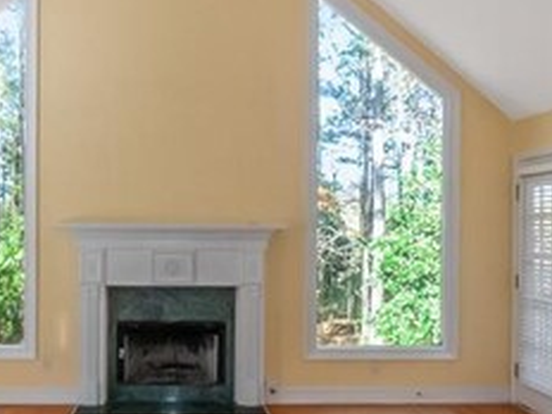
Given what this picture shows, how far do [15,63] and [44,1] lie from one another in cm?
53

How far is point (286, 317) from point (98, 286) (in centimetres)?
147

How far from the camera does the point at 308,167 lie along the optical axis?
589 cm

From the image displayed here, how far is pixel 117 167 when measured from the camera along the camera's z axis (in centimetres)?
567

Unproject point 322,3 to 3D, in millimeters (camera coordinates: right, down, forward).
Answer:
(334, -1586, 5982)

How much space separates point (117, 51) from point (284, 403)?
9.90 feet

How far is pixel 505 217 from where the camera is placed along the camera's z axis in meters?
6.12

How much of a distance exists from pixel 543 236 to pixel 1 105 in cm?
418

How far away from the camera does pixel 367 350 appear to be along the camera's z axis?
588 centimetres

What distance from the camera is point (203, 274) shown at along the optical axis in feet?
18.2

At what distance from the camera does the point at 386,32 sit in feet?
19.8

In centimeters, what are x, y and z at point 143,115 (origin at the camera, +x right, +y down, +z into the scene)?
(-104, -70, 572)

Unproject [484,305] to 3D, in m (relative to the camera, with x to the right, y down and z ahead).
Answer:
(1.61, 0.79, 6.05)

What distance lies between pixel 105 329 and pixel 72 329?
28cm

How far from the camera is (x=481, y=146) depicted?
6122 mm

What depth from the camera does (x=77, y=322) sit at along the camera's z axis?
218 inches

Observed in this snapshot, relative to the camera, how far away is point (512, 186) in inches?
241

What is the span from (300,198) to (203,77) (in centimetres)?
121
